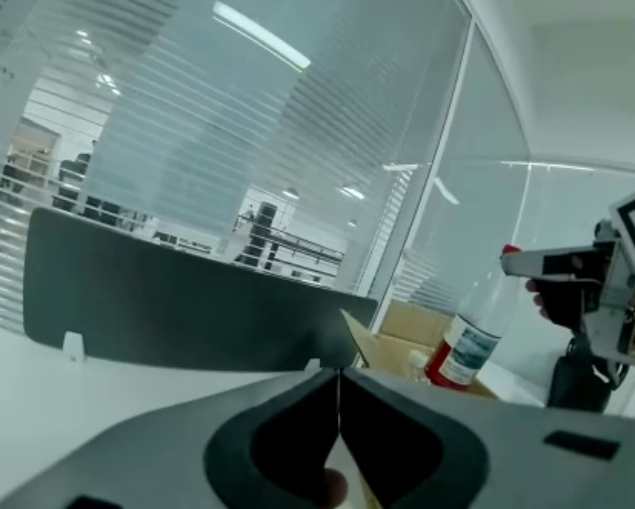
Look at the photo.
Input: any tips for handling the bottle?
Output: keep a steady grip on it and don't squeeze too hard, since it could slip or get dented.
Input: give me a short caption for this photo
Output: grippers at work in a glass-walled office
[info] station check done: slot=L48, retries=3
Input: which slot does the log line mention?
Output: the log line gives the slot as L48.
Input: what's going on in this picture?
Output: a gripper's black jaws are in the foreground of an office with glass walls and blinds, while another gripper on the right holds a clear bottle with a red cap by a cardboard box.
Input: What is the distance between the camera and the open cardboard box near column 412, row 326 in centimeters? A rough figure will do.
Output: 50 cm
